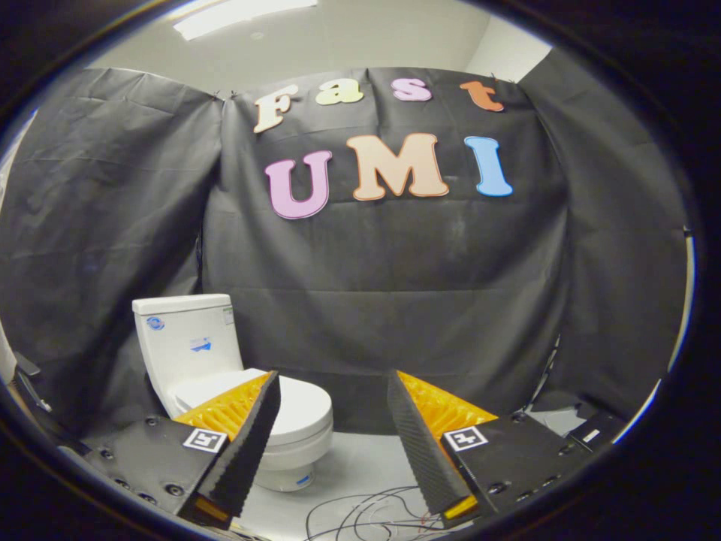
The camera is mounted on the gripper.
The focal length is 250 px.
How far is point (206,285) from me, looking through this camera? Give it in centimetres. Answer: Its depth is about 93.9 centimeters.
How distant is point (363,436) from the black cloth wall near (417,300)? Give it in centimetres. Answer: That's roughly 69.1 centimeters.
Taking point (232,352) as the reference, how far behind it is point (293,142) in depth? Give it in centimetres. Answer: 14.4 centimeters more distance.
